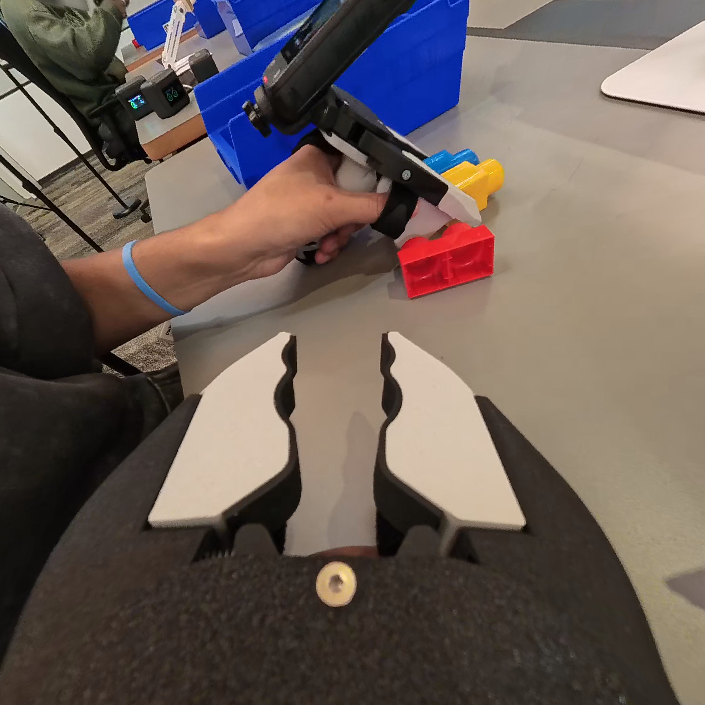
the surface at (537, 207) depth (mm) = 274
camera depth of the red two-stud block at (447, 263) (mm) = 236
depth diff the blue bin at (414, 71) - the grey table at (580, 308) (mm) = 145
the surface at (362, 14)-the surface at (488, 608) closer to camera = surface at (488, 608)
depth of the surface at (55, 201) (mm) = 3383
the surface at (411, 17) rearward offset from the surface at (335, 480) (mm) = 130
the surface at (84, 97) range from camera (mm) = 1660
